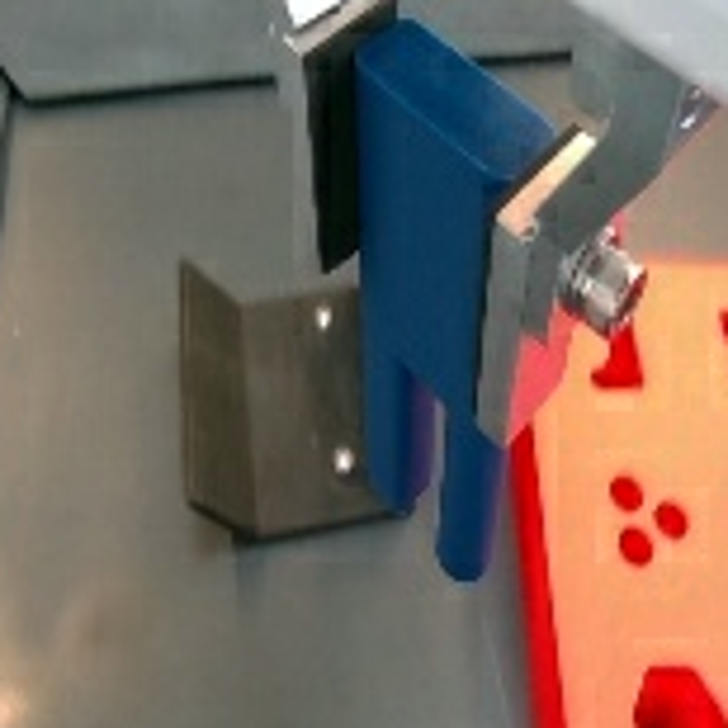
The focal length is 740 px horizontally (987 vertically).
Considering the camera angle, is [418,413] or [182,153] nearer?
[418,413]

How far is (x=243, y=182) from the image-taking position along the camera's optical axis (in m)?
0.497

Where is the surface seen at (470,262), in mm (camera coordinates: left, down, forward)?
(-19, -13, 130)

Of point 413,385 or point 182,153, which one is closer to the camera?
point 413,385

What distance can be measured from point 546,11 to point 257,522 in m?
0.381

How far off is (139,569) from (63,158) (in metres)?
0.253

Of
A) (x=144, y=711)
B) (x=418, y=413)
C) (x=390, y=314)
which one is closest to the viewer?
(x=390, y=314)

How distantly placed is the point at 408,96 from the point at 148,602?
0.872ft

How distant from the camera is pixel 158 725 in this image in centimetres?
31.2

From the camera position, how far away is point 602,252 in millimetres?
112

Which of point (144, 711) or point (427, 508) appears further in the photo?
point (427, 508)

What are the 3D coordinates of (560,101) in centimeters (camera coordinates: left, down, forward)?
(-14.3, -14.2, 54.4)

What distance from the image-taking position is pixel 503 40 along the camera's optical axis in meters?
0.564

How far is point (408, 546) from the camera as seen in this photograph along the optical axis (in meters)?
0.357

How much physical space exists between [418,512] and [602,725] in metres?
0.130

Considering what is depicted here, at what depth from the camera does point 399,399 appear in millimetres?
173

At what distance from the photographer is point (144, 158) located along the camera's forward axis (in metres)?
0.508

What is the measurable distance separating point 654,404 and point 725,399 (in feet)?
0.113

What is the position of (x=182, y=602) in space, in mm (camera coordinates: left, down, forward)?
(85, 84, 342)

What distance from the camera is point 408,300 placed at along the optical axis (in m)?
0.149

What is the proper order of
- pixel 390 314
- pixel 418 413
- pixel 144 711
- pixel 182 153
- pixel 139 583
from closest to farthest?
pixel 390 314, pixel 418 413, pixel 144 711, pixel 139 583, pixel 182 153

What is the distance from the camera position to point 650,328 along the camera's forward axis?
1.186 feet

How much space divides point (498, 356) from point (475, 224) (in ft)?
0.058
